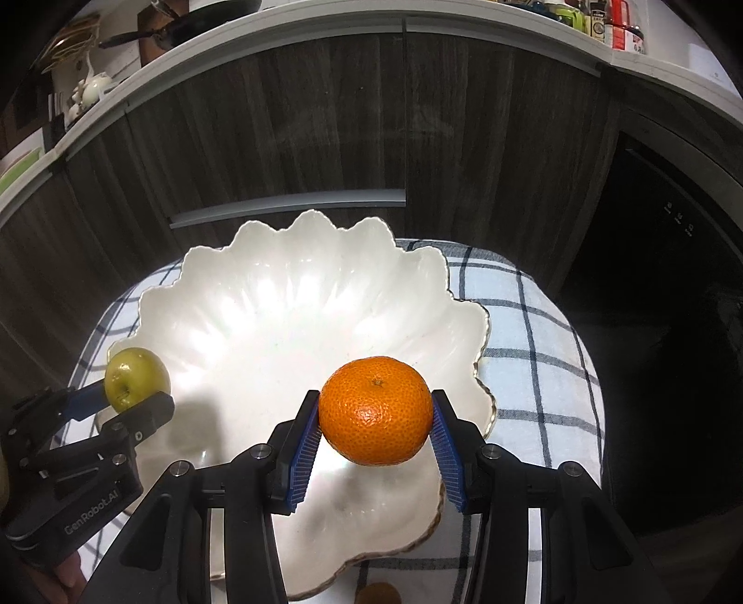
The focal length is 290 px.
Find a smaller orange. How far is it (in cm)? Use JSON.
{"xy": [375, 407], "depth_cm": 9.3}
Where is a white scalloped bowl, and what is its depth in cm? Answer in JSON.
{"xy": [259, 319], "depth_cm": 25.1}
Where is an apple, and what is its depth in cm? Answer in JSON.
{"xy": [135, 372], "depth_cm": 11.9}
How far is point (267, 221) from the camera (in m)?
0.561
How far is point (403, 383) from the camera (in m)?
0.100
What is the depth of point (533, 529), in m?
0.130
